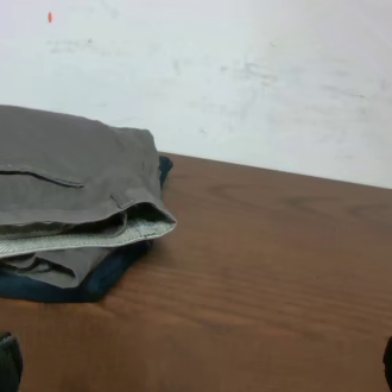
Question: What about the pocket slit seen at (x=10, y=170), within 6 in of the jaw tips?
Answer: nope

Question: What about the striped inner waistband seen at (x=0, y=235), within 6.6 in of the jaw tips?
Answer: nope

